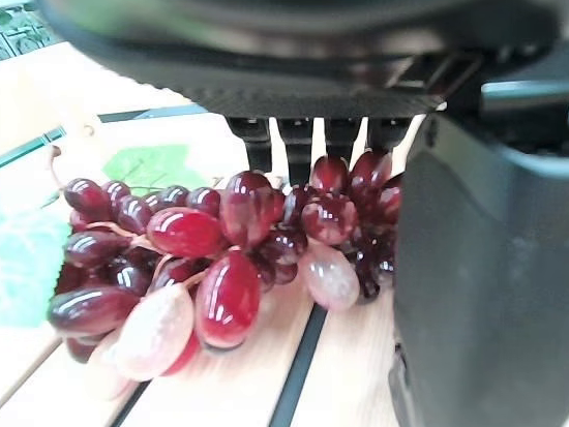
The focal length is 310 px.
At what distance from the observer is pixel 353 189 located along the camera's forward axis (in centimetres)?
13.0

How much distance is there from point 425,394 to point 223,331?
0.193 ft

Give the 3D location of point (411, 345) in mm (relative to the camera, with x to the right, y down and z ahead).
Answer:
(29, 30, 69)

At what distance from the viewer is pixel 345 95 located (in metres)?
0.066

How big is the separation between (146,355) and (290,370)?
0.051 metres

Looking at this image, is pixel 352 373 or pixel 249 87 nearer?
pixel 249 87

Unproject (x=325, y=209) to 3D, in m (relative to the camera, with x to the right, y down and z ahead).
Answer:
(0.015, -0.002, 0.114)

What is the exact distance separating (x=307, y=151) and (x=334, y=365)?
8.6cm

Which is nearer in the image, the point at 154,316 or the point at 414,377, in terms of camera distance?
the point at 414,377

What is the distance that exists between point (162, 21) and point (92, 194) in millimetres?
114

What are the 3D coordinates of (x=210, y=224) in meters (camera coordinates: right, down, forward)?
(-0.027, 0.004, 0.118)

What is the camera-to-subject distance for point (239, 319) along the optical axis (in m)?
0.100

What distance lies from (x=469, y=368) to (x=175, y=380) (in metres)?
0.110

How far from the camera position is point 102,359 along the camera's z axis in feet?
0.373

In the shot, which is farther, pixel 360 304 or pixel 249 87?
pixel 360 304

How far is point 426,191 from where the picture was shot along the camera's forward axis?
58 millimetres

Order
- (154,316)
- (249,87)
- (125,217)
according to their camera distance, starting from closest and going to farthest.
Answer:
(249,87), (154,316), (125,217)

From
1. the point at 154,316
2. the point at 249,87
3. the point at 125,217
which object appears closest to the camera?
the point at 249,87

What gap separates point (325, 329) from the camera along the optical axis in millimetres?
129

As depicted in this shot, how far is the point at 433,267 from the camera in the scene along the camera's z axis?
0.192ft

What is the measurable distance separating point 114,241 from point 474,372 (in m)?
0.127

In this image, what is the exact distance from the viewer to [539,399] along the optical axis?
0.187ft

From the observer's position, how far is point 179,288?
0.362 feet
